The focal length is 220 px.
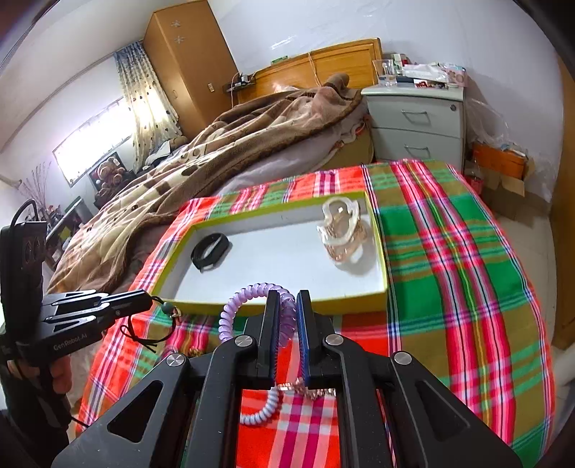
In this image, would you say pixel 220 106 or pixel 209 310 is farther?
pixel 220 106

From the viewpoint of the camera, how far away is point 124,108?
1.653 m

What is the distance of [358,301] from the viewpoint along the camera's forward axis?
16.9cm

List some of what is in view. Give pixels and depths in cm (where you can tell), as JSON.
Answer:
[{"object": "purple coil", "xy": [244, 299], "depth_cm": 13.7}, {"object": "black cord", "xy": [151, 333]}, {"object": "tray", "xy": [281, 258], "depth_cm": 26.9}]

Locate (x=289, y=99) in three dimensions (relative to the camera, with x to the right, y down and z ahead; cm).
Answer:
(1.9, -77.3, 102.8)

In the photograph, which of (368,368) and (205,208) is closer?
(368,368)

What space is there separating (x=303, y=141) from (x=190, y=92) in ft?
5.335

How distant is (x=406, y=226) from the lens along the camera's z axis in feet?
0.789

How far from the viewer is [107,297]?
159mm

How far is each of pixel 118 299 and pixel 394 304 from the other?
25.3 centimetres

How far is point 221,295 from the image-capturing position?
0.831 ft

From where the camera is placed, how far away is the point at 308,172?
69.6 cm

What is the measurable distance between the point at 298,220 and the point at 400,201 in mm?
148

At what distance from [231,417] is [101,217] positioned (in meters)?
1.649

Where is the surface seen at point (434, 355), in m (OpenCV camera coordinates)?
(0.120, 0.092, 0.132)

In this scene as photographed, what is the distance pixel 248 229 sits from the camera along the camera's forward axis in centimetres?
33.0

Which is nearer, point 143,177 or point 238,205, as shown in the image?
point 238,205

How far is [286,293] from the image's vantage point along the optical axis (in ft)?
0.429
